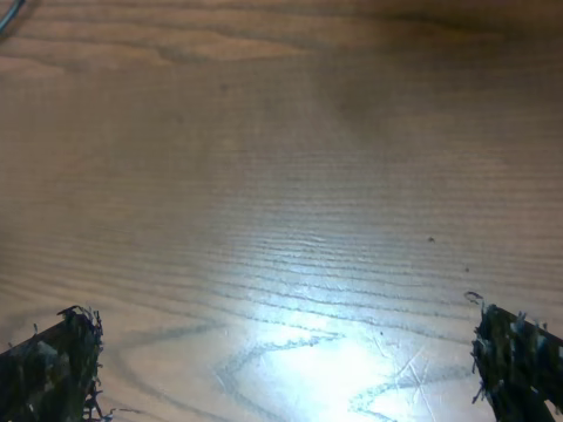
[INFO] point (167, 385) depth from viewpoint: 28.8 centimetres
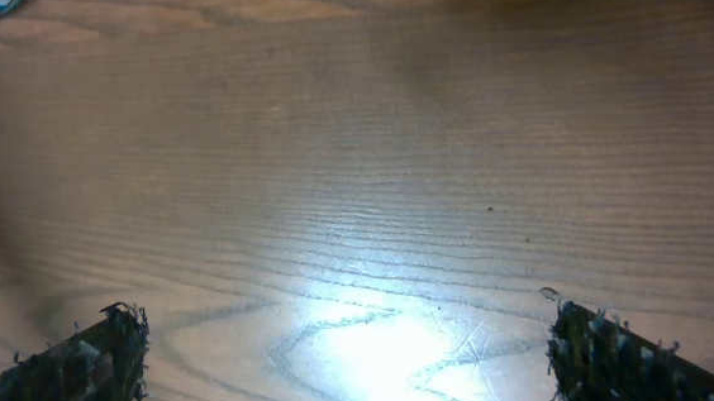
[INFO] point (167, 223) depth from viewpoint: 28.4 centimetres
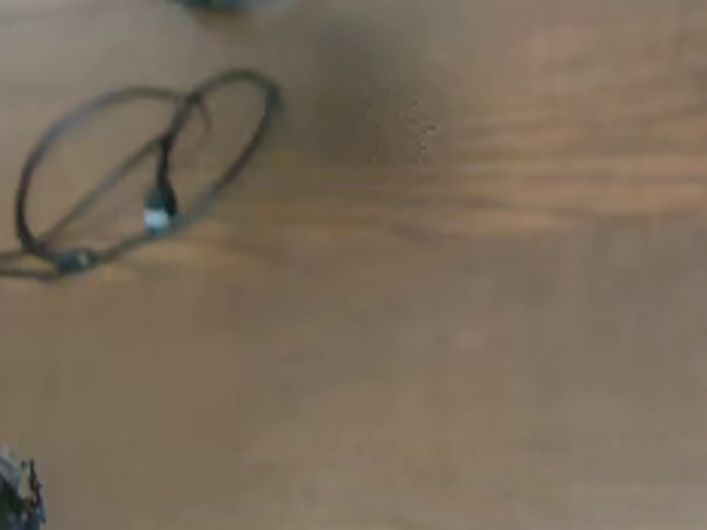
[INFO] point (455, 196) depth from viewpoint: 51.3 centimetres
